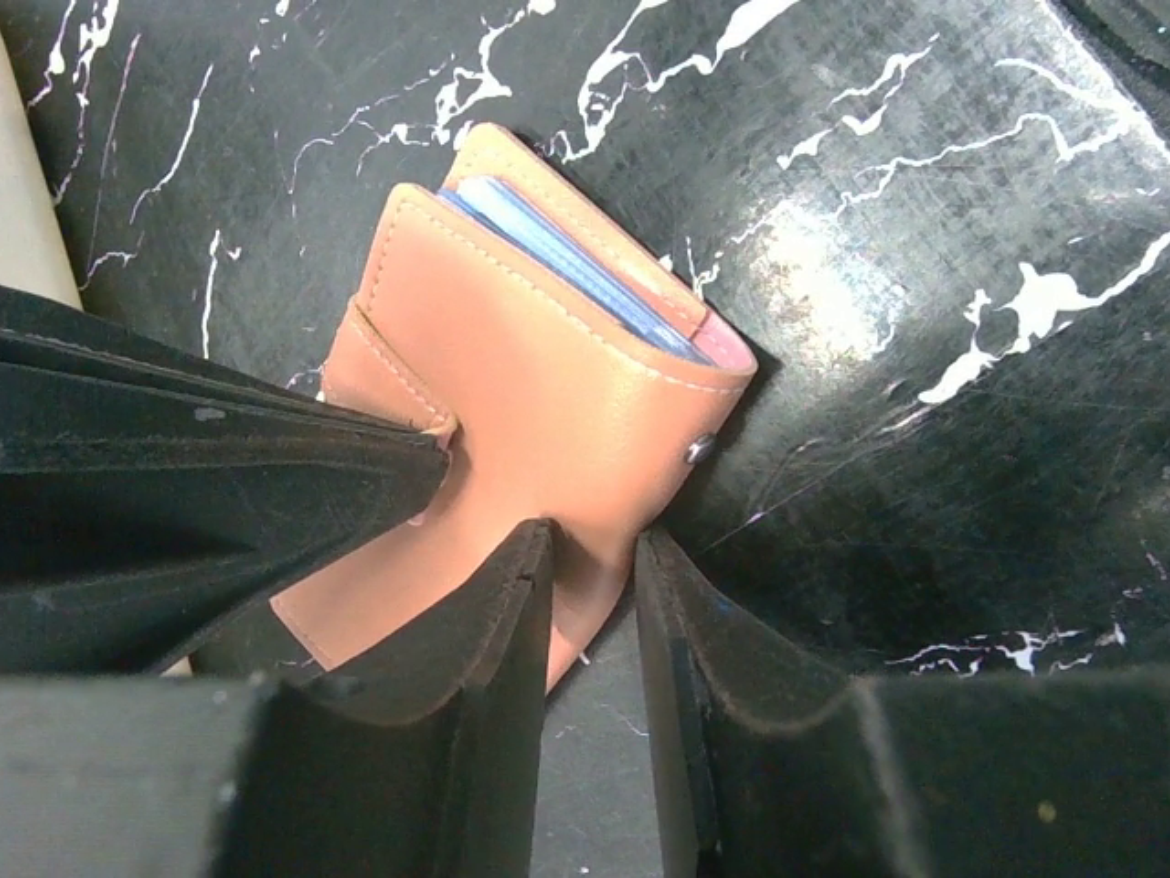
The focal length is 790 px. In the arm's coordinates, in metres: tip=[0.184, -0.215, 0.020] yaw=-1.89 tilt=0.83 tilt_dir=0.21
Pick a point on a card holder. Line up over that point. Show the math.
Card holder: pixel (479, 355)
Going straight down, the gripper lands at: (590, 540)
Error right in the picture: about -0.018 m
Error up in the picture: about 0.034 m
Picture right, in the arm's axes = (cos(yaw), sin(yaw)) = (cos(-1.89), sin(-1.89)) = (-0.314, -0.949)
Picture up, in the arm's axes = (-sin(yaw), cos(yaw)) = (0.949, -0.314)
Move = error right * picture right + error up * picture up = -0.018 * (-0.314, -0.949) + 0.034 * (0.949, -0.314) = (0.038, 0.006) m
Target = tip + move = (0.184, -0.215) + (0.038, 0.006) = (0.222, -0.209) m
Distance to move = sqrt(0.038^2 + 0.006^2) = 0.038 m
Lined up already (within 0.02 m)? 0.038 >= 0.02, so no
